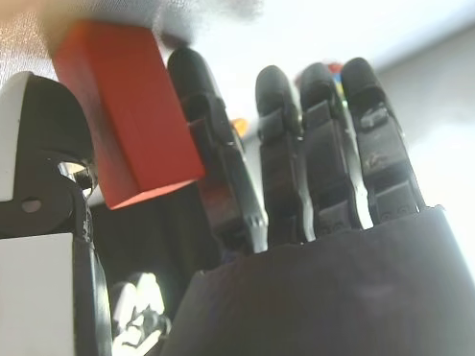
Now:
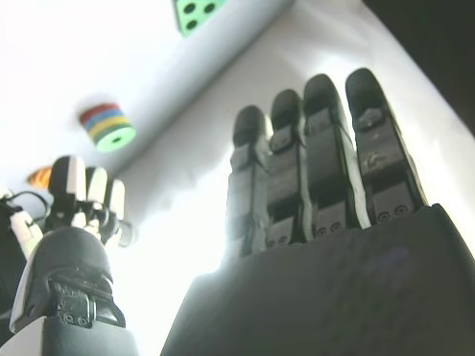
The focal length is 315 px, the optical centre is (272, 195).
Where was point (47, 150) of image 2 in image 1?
[247, 105]
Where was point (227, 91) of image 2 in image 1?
[466, 58]
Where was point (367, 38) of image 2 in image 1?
out of view
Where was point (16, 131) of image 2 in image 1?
[238, 90]
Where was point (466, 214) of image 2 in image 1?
out of view
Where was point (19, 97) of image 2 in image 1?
[268, 56]
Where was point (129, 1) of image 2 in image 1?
out of view
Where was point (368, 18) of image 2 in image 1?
out of view
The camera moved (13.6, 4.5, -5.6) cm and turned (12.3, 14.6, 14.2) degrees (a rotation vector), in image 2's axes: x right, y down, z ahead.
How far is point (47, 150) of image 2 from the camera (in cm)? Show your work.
In image 1: (247, 105)
Lens distortion: small
Without the rotation = (247, 105) rotated by (-12.3, -14.6, -14.2) degrees = (152, 190)
Disparity in x = 152 − 47 = 105 px
Pixels from centre = 152 − 272 = -120 px
Depth = (focal length × move right − pixels from centre × move ahead) ÷ disparity = (315 × 13.6 − (-120) × (-5.6)) ÷ 105 = (4284 − 672) ÷ 105 = 3612 ÷ 105 = 34.4 cm
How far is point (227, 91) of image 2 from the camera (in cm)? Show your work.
In image 1: (466, 58)
Lens distortion: small
Without the rotation = (466, 58) rotated by (-12.3, -14.6, -14.2) degrees = (335, 115)
Disparity in x = 335 − 227 = 108 px
Pixels from centre = 335 − 272 = 63 px
Depth = (focal length × move right − pixels from centre × move ahead) ÷ disparity = (315 × 13.6 − 63 × (-5.6)) ÷ 108 = (4284 − (-352.8)) ÷ 108 = 4636.8 ÷ 108 = 42.9 cm
